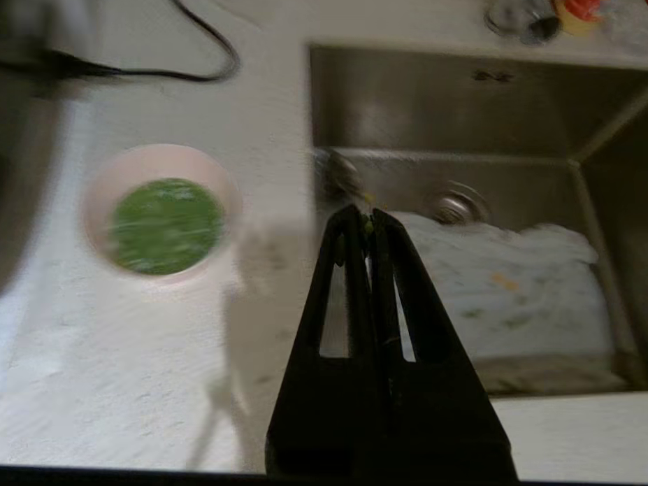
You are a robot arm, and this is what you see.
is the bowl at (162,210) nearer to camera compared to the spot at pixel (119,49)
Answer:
yes
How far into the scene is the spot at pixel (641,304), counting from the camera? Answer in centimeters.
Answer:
Roughly 64.2 centimeters.
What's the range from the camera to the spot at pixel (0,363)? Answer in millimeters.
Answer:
Looks like 357 millimeters.
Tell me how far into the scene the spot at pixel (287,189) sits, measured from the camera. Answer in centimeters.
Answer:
43.6 centimeters or so.
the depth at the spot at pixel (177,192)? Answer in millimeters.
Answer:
The spot at pixel (177,192) sits about 416 millimeters away.
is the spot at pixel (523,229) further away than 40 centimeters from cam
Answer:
yes
